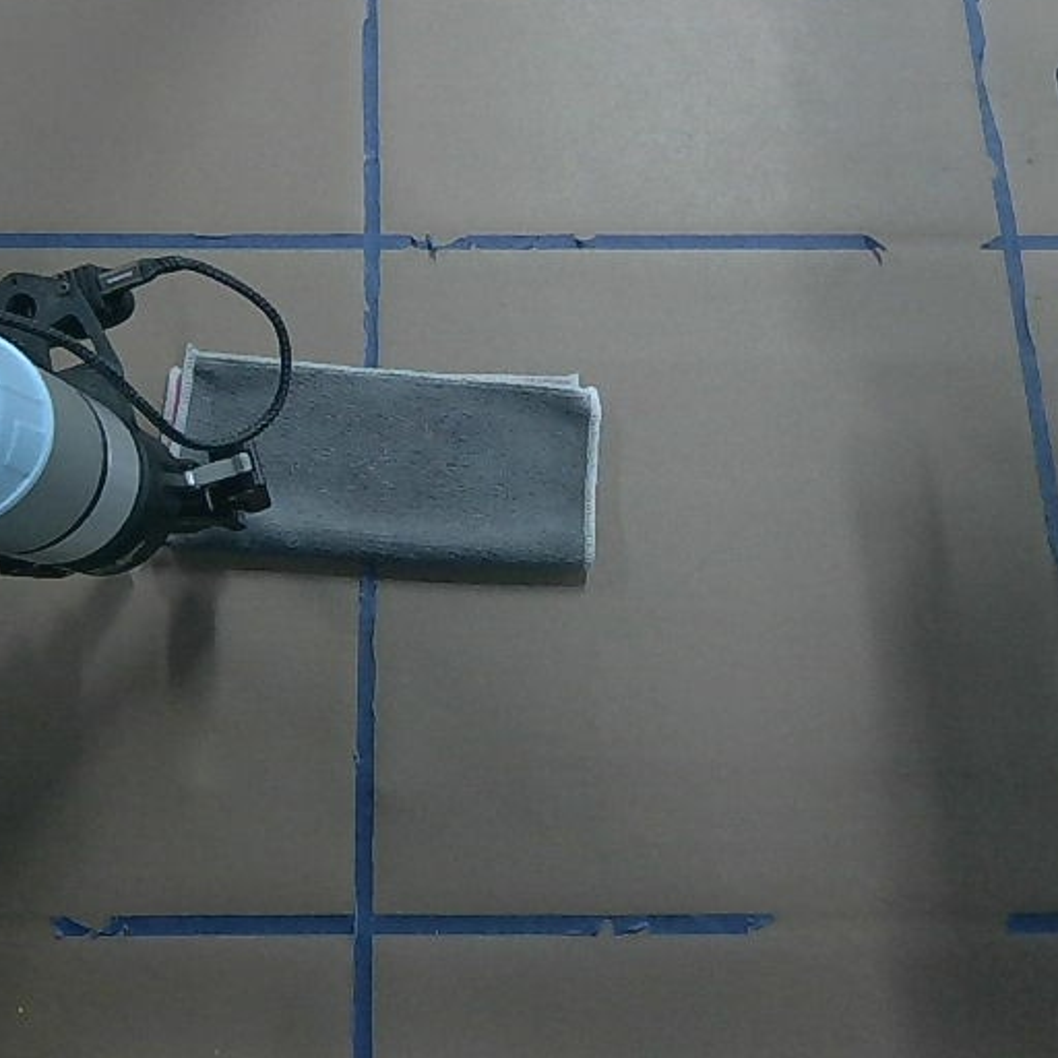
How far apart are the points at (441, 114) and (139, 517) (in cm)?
40.7
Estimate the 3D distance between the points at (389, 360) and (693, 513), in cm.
20.0
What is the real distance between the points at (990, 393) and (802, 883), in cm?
31.1
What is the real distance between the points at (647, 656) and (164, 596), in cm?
27.4
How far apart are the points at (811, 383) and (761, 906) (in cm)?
30.2
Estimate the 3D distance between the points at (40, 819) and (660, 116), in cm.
56.8
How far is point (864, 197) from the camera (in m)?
0.910
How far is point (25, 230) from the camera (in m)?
0.897
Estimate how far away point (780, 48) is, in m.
0.949
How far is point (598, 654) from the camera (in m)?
0.808
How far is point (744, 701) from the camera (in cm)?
79.5
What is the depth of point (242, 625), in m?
0.815
